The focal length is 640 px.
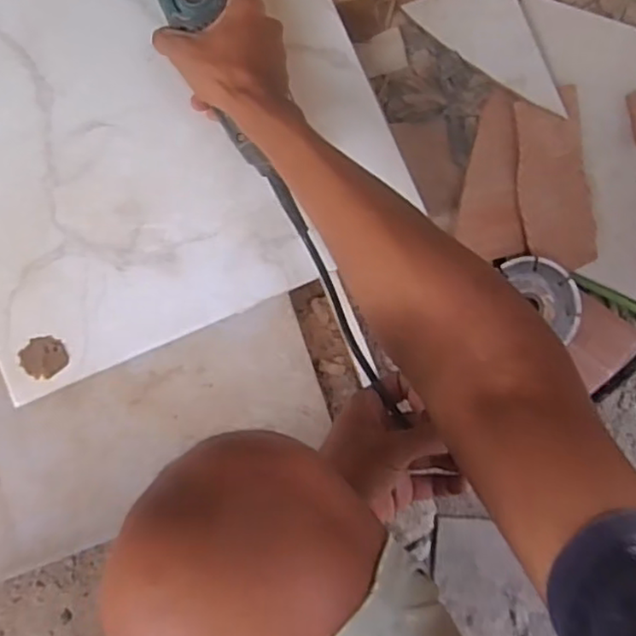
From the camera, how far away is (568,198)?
0.626 meters

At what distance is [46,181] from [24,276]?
0.282 feet

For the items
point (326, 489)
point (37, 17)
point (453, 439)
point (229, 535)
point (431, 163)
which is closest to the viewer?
point (229, 535)

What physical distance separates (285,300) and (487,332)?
0.877ft

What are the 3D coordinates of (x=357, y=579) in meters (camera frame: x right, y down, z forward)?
(0.014, 0.098, 0.258)

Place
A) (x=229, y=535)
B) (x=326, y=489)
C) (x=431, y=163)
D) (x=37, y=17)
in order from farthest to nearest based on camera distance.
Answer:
(x=431, y=163) > (x=37, y=17) > (x=326, y=489) > (x=229, y=535)

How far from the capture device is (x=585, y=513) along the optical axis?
274 millimetres

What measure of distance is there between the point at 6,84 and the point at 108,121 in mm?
96

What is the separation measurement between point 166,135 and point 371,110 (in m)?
0.189

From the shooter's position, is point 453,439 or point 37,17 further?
point 37,17

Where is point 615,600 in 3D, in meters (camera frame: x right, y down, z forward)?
(0.108, 0.101, 0.249)

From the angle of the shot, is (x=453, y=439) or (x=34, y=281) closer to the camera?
(x=453, y=439)

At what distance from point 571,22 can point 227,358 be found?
1.597ft

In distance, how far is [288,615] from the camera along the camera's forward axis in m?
0.242

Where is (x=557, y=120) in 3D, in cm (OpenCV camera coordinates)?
(23.7, -19.7, 62.3)

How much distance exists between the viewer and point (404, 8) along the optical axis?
2.131 feet

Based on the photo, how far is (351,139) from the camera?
561 millimetres

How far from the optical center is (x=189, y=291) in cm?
56.5

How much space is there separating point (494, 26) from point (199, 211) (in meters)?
0.364

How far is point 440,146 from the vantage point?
24.81 inches

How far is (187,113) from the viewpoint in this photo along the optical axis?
0.554 m

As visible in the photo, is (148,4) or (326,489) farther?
(148,4)

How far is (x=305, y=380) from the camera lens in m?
0.594
